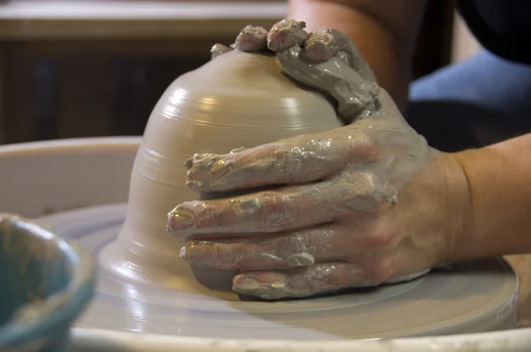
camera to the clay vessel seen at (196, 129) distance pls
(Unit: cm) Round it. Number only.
63
